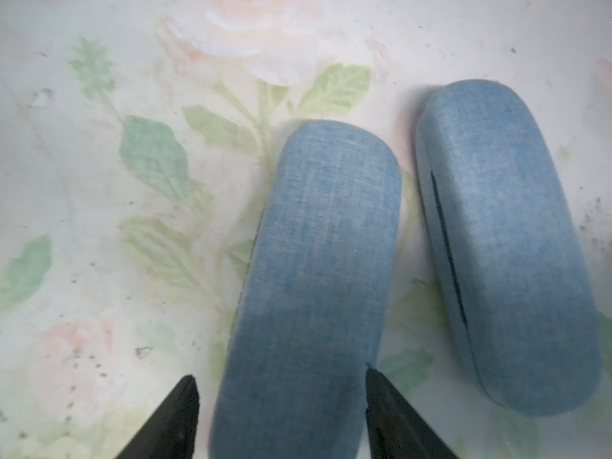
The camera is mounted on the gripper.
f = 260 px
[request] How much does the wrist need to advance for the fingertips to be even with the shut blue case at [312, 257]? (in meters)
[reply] approximately 0.033 m
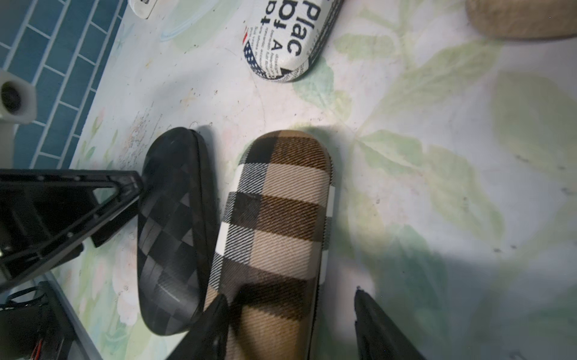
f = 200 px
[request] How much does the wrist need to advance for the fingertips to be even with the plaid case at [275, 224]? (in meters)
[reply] approximately 0.021 m
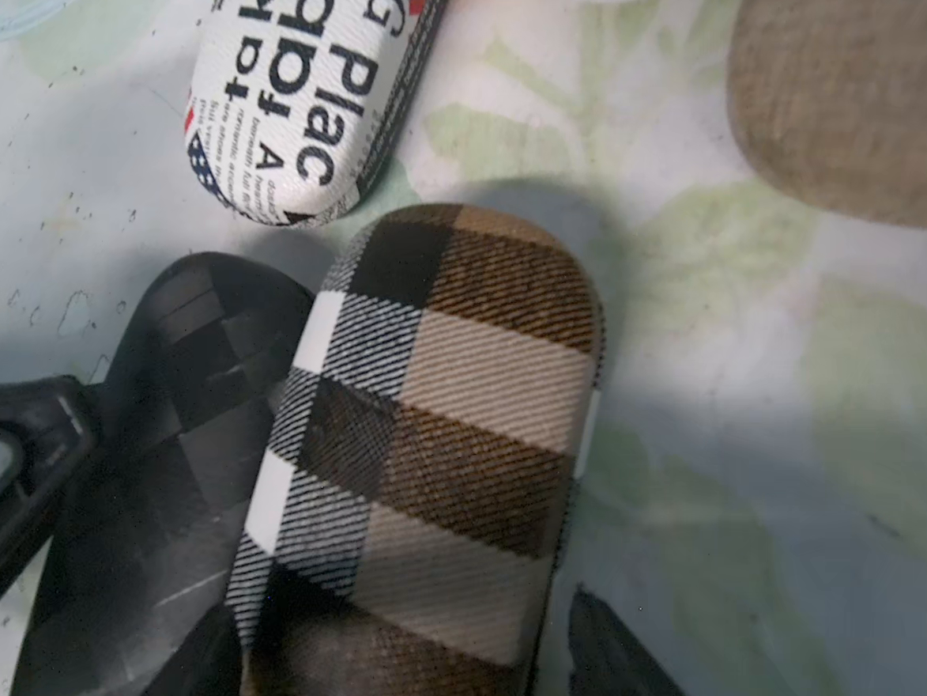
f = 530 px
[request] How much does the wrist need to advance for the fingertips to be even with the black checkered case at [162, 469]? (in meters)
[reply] approximately 0.033 m
